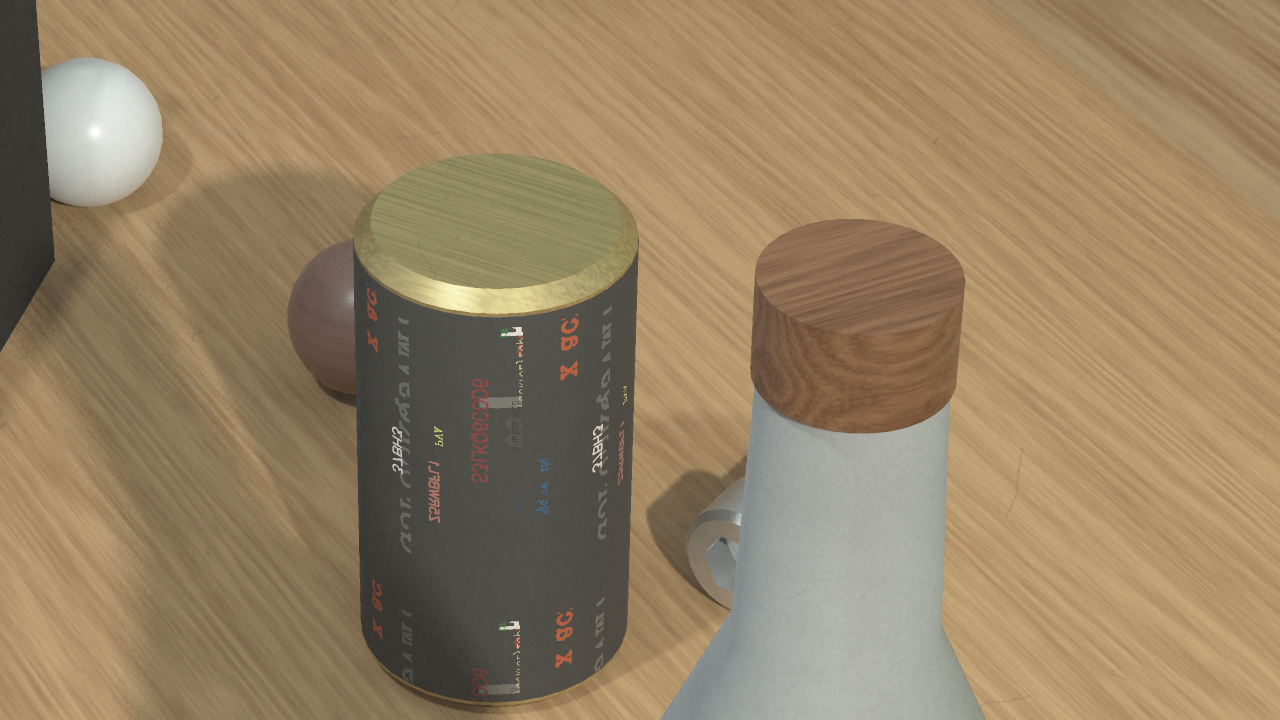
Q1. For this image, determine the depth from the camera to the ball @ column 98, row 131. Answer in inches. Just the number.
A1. 42.9

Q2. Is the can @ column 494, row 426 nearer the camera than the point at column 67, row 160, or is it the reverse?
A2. can @ column 494, row 426

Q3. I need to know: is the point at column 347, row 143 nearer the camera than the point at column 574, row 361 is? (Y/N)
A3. N

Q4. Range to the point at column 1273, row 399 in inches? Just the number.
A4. 41.5

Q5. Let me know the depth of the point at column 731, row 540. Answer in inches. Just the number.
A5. 37.7

